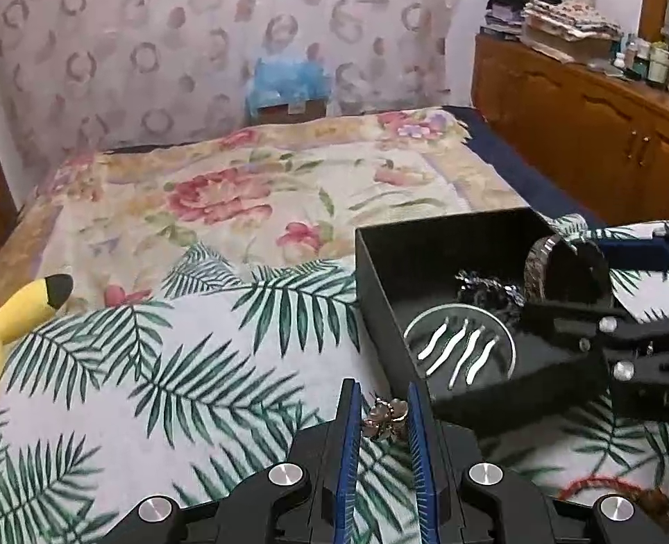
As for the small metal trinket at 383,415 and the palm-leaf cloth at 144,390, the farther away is the palm-leaf cloth.
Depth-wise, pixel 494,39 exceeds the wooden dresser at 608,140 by 53.5 centimeters.
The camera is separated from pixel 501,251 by 28.2 centimeters.
